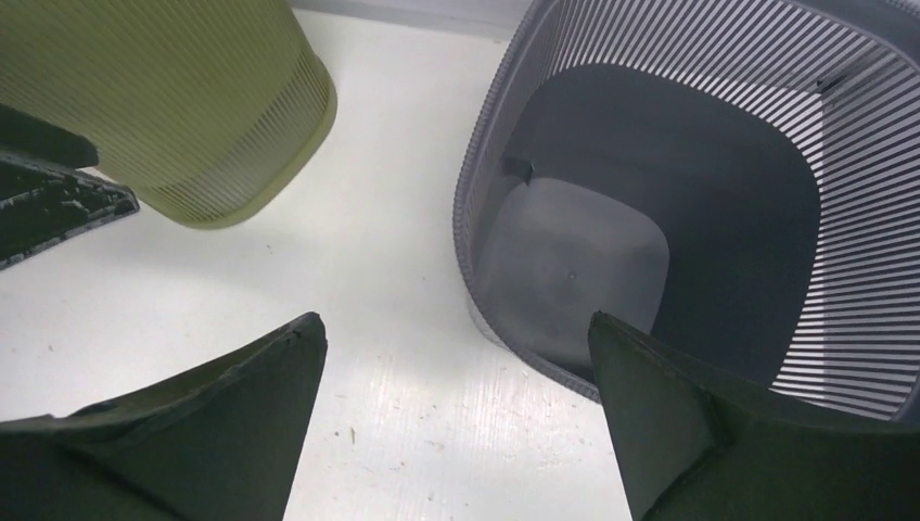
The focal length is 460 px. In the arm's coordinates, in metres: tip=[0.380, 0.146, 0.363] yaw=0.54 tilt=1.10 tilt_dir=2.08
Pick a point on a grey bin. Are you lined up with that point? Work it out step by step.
Grey bin: pixel (688, 187)
Going straight down, the gripper lands at: (442, 349)
Offset right in the image ≈ 0.228 m
Offset up in the image ≈ 0.145 m
Image right, in the arm's axes = (cos(yaw), sin(yaw)) = (cos(0.54), sin(0.54)) = (0.858, 0.514)
Image up, in the arm's axes = (-sin(yaw), cos(yaw)) = (-0.514, 0.858)
Move = offset right · image right + offset up · image up = 0.228 · (0.858, 0.514) + 0.145 · (-0.514, 0.858) = (0.121, 0.242) m
New position = tip + move = (0.380, 0.146) + (0.121, 0.242) = (0.501, 0.388) m
Distance to move = √(0.121² + 0.242²) = 0.271 m
Lined up (within 0.02 m)? 0.271 ≥ 0.02, so no
